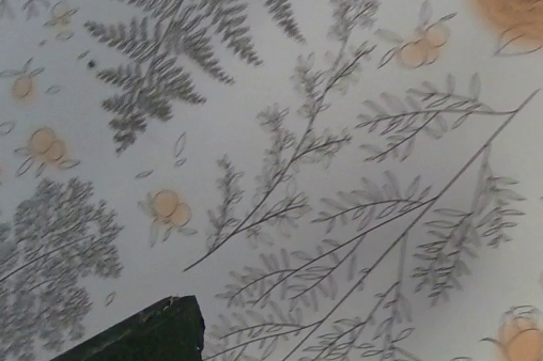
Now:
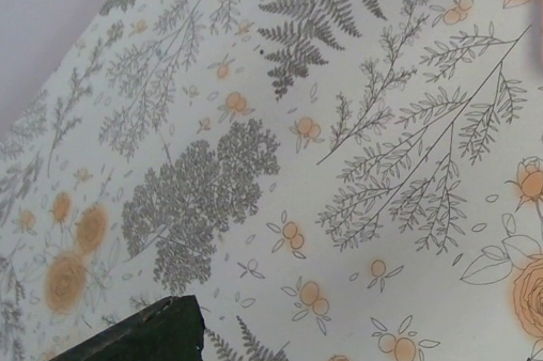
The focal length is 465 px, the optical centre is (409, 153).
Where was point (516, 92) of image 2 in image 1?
[509, 198]
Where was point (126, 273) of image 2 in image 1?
out of view
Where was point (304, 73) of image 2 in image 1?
[164, 113]
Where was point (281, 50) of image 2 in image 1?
[126, 67]
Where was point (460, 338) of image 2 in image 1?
out of view
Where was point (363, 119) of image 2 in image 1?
[262, 206]
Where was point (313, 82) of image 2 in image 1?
[180, 132]
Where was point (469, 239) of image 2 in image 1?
out of view
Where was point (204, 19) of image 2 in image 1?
out of view
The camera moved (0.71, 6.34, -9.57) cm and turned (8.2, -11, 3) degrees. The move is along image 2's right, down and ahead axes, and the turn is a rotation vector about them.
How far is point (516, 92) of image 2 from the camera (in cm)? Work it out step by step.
In image 1: (509, 198)
Lens distortion: small
Corrected for the turn = (509, 198) rotated by (-8.2, 11, -3) degrees = (616, 264)
Disparity in y = 264 - 92 = 172 px
Pixels from centre = 264 - 153 = 111 px
Depth = (focal length × move down - pixels from centre × move ahead) / disparity = (465 × 6.34 - 111 × (-9.57)) / 172 = (2948.1 - (-1062.27)) / 172 = 4010.37 / 172 = 23.3 cm
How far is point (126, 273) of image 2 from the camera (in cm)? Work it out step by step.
In image 1: out of view, so can't triangulate
Estimated depth ≈ 30.0 cm
